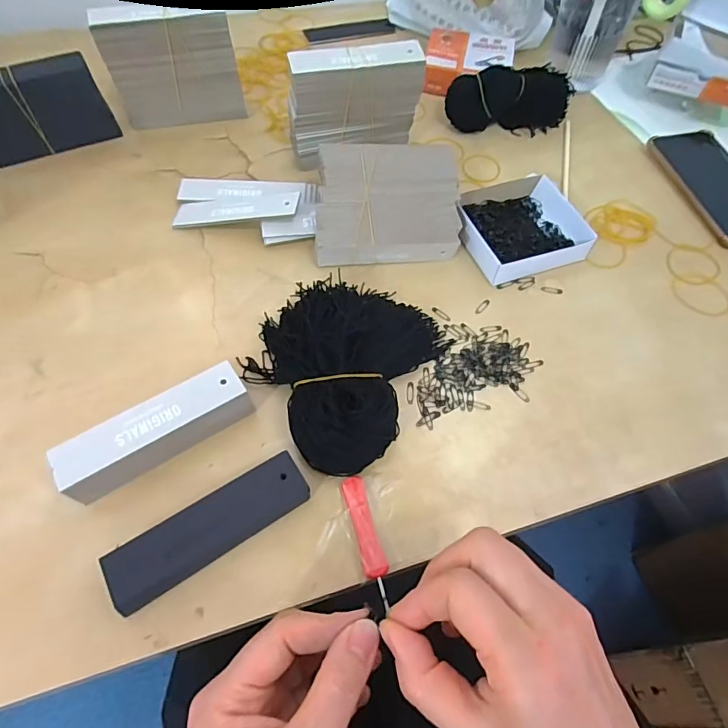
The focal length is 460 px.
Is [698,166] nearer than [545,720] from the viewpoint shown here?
No

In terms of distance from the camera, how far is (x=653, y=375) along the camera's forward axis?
38.5 cm

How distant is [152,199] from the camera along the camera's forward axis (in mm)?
471

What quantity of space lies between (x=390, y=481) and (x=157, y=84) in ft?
1.568

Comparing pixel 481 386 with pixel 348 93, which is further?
pixel 348 93

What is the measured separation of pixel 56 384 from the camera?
361mm

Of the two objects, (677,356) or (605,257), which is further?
(605,257)

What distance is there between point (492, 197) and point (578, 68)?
0.293 metres

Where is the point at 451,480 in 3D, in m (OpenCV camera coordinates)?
(0.062, 0.082, 0.328)

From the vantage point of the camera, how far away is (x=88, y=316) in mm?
395

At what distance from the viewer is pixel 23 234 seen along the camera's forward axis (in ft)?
1.444

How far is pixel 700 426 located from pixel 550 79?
419 millimetres

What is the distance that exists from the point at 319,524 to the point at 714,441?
0.302 metres

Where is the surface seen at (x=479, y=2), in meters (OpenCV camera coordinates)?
(0.134, -0.420, 0.539)

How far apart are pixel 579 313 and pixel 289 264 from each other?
26.9cm

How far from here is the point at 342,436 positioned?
303 millimetres

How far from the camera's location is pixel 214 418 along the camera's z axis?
33.8 centimetres

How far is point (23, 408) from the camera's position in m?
0.346

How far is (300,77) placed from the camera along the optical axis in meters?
0.423

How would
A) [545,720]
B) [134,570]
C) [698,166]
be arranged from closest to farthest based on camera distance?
[545,720] → [134,570] → [698,166]

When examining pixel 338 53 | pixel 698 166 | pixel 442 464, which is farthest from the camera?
pixel 698 166

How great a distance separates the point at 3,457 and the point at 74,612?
12.4 cm

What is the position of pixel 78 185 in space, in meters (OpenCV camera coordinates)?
(-0.293, -0.183, 0.475)
